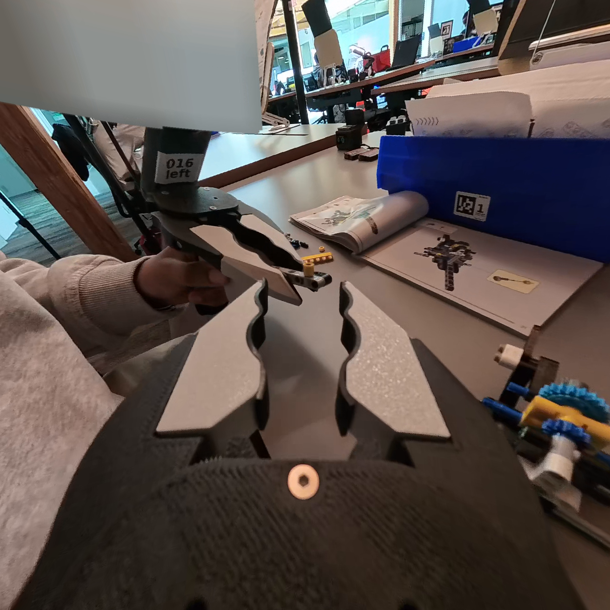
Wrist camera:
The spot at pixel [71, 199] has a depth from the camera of 1472mm.
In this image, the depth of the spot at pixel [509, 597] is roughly 38mm.
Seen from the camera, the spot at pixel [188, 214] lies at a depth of 206mm.
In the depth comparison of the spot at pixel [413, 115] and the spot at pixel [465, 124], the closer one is the spot at pixel [465, 124].
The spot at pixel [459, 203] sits 318mm from the camera.
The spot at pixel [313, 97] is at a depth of 2744mm.
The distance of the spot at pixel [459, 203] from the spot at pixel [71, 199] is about 1983mm.
